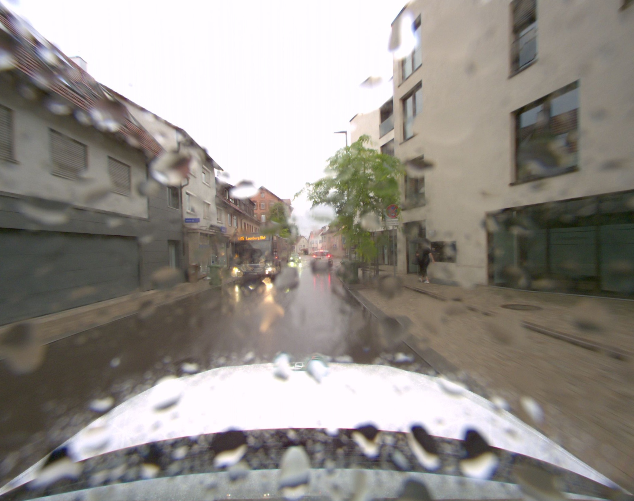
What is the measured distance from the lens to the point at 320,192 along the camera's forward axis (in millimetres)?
12488

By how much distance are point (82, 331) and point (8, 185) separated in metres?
3.91

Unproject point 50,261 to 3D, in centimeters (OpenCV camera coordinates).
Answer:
(-733, 31, 738)

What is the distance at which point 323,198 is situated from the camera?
1318cm

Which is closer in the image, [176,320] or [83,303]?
[83,303]

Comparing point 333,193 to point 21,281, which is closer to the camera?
point 21,281

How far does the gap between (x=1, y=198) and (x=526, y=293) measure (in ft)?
44.8

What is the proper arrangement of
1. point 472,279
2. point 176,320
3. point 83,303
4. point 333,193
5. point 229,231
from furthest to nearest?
point 229,231 > point 176,320 > point 333,193 > point 472,279 > point 83,303

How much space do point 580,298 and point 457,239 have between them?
16.6 feet

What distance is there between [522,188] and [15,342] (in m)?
13.6

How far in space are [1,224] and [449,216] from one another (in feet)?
47.4

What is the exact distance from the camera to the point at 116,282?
10.3 meters

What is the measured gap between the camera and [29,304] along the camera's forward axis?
6.73 meters

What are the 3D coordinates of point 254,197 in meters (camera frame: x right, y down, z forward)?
(-15.22, -12.46, 68.07)

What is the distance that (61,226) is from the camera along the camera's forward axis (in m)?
7.60

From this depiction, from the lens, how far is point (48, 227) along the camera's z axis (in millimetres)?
7249

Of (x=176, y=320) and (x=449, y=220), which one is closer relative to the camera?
(x=449, y=220)

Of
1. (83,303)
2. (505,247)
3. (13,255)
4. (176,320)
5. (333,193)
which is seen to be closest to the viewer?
(13,255)

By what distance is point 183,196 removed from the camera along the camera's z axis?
54.3ft

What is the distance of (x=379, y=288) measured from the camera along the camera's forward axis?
12.0m

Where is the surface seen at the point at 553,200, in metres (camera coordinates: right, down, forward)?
(6.90, -1.43, 8.96)

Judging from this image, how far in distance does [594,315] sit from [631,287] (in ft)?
17.2

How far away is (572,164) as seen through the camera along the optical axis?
875 centimetres
